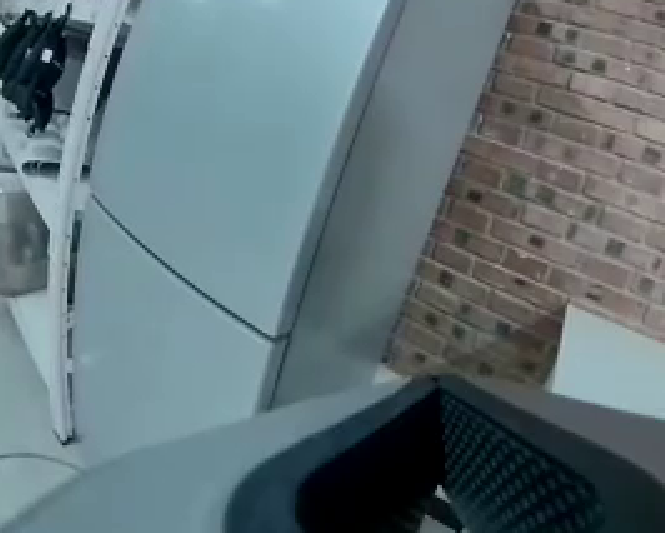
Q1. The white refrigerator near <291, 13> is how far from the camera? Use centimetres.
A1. around 40.7cm

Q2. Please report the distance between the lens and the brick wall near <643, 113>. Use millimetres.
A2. around 629mm

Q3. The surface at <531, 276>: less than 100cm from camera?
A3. yes

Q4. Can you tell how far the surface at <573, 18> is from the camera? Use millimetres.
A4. around 679mm

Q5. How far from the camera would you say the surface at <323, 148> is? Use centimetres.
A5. around 40.7cm

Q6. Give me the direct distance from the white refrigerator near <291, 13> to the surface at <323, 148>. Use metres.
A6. around 0.183m

